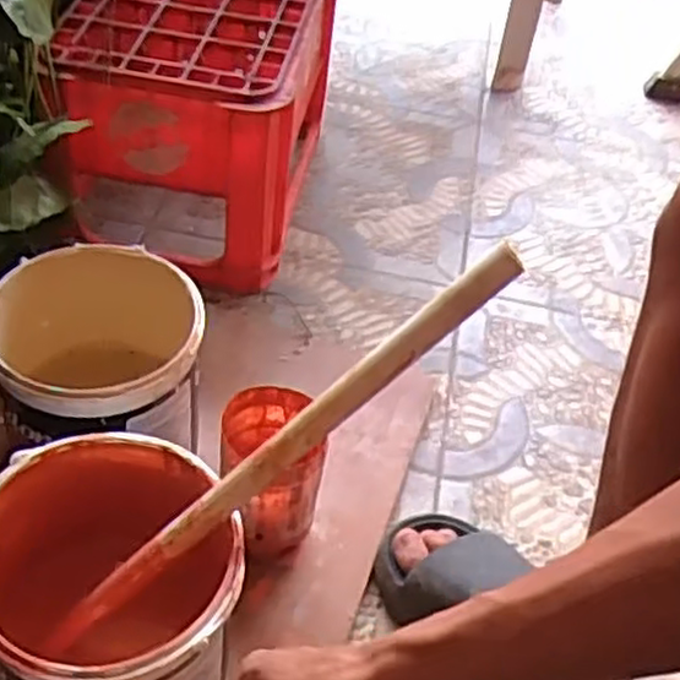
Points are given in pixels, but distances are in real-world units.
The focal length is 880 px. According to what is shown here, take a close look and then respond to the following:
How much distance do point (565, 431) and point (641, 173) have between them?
51.6 cm

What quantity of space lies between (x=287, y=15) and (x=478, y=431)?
50.2 centimetres

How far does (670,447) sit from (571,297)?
0.64 m

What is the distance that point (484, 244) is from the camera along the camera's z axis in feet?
3.78

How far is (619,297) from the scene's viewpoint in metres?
1.10

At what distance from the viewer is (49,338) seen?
811mm

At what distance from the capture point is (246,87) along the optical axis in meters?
0.87

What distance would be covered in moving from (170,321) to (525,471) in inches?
15.21

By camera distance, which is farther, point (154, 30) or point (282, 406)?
point (154, 30)

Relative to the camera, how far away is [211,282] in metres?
1.02

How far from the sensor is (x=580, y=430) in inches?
37.41

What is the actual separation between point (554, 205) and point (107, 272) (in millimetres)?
678

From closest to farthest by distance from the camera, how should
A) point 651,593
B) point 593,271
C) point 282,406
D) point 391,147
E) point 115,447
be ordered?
point 651,593 → point 115,447 → point 282,406 → point 593,271 → point 391,147

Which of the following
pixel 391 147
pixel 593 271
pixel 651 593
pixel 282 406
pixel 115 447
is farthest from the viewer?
pixel 391 147

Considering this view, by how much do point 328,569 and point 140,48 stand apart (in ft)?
1.80

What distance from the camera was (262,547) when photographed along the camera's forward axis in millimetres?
762

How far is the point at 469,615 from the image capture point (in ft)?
1.41

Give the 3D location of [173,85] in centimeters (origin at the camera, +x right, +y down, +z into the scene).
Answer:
(-16.4, -25.1, 85.4)

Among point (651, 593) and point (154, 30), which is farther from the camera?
point (154, 30)

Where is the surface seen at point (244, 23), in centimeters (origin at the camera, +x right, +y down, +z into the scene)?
(-10.5, -34.5, 95.1)

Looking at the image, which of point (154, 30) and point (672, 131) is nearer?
point (154, 30)

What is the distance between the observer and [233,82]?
0.86m

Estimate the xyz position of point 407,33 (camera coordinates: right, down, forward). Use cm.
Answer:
(12.3, -56.7, 163.0)
